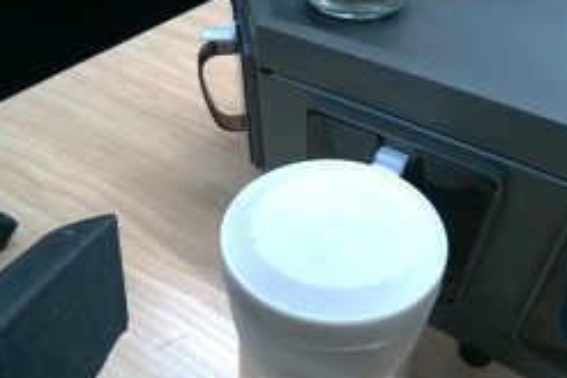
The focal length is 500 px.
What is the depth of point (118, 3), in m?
1.19
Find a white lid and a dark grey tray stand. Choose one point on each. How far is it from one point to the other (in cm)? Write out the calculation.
White lid: pixel (333, 268), depth ≈ 11.4 cm
Dark grey tray stand: pixel (547, 61), depth ≈ 20.5 cm
Offset across the image ≈ 12.1 cm
Depth offset = 20.5 - 11.4 = 9.1 cm
Total distance = sqrt(offset across the image^2 + depth offset^2) = sqrt(12.1^2 + 9.1^2) = 15.1 cm
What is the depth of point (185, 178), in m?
0.33
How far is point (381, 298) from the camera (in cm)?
10.8
